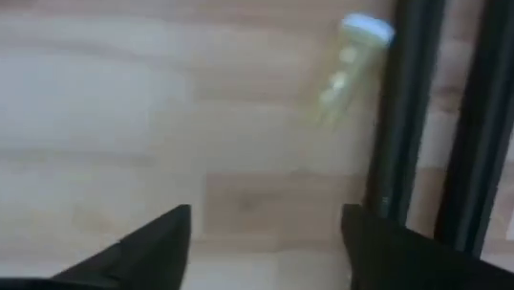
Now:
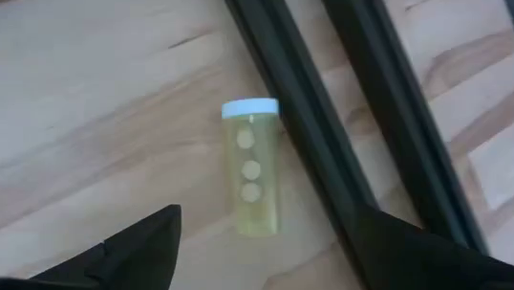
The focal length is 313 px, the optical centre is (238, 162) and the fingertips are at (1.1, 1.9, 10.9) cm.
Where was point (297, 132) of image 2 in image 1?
[391, 72]
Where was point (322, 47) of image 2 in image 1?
[460, 15]
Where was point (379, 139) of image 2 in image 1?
[453, 122]
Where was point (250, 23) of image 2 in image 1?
out of view
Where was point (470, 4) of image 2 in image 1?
out of view
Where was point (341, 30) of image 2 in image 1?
[488, 8]
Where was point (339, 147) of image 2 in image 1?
[416, 105]
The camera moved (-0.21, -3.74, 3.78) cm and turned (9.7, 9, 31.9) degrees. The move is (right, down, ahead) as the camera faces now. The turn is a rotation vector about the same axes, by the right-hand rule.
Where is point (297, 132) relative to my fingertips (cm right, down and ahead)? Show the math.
Match in image 1: (391, 72)
Lens distortion: small
Without the rotation = (391, 72) rotated by (-9.7, -9, -31.9) degrees = (281, 80)
Parallax in y = 80 − 132 = -52 px
Pixels from centre = 80 − 162 = -82 px
Depth = (focal length × move down − pixels from centre × move ahead) / parallax = (313 × (-3.74) − (-82) × 3.78) / (-52) = (-1170.62 − (-309.96)) / (-52) = -860.66 / (-52) = 16.6 cm
Right of the camera = (x − centre x) × depth / focal length = (297 − 238) × 16.6 / 313 = 3.1 cm
Down from the camera = (y − centre y) × depth / focal length = (132 − 162) × 16.6 / 313 = -1.6 cm
From the fingertips = (right, down, depth) − fingertips = (3.1, -1.6, 16.6) − (1.1, 1.9, 10.9) = (2.0, -3.5, 5.7) cm
Is that point where the fingertips would close? no
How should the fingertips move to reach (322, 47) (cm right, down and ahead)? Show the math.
Match in image 1: (460, 15)
Lens distortion: small, but the parallax is too slight for a reliable depth
Estimated depth ≈ 17.0 cm
Right of the camera = (x − centre x) × depth / focal length = (322 − 238) × 17.0 / 313 = 4.6 cm
Down from the camera = (y − centre y) × depth / focal length = (47 − 162) × 17.0 / 313 = -6.2 cm
From the fingertips = (right, down, depth) − fingertips = (4.6, -6.2, 17.0) − (1.1, 1.9, 10.9) = (3.5, -8.1, 6.1) cm
Is that point where the fingertips would close? no
